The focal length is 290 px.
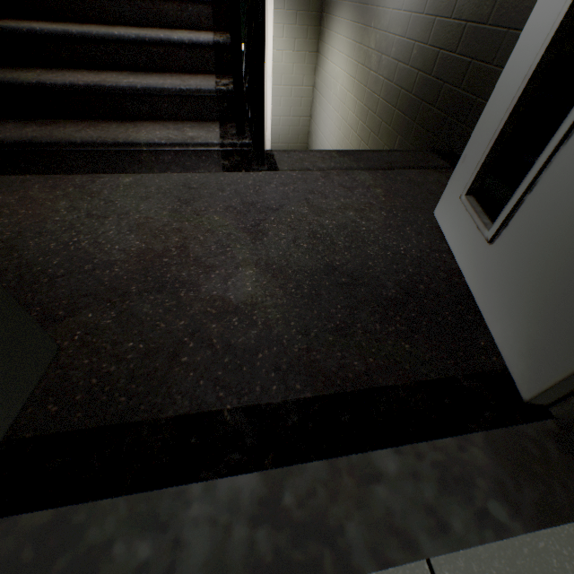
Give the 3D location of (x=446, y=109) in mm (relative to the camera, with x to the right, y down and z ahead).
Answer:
(1193, -1327, 2150)

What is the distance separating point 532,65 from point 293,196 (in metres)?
0.98

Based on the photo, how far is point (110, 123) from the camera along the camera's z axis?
5.23 ft

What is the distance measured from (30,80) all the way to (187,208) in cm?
107

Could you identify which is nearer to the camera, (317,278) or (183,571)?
(183,571)

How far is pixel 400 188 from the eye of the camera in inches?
64.9

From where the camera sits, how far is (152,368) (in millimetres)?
805

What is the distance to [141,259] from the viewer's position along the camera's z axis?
1.11 meters

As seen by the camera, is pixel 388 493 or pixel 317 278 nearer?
pixel 388 493

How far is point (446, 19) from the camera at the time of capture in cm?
208

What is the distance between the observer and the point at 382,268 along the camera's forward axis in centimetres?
116

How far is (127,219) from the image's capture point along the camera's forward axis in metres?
1.28

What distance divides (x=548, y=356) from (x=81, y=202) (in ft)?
6.05

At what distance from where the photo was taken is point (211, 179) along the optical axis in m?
1.58

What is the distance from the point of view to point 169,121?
5.49ft

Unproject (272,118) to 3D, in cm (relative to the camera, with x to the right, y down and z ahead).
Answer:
(-29, -326, 557)

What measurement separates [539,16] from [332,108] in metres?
4.05

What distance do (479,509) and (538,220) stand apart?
2.50 ft

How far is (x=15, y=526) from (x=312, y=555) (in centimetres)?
58

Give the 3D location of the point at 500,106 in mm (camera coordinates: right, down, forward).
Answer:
(769, -650, 1032)

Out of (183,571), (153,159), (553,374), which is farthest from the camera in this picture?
(153,159)

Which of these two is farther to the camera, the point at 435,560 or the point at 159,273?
the point at 159,273

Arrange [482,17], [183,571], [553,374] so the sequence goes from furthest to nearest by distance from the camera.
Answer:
1. [482,17]
2. [553,374]
3. [183,571]
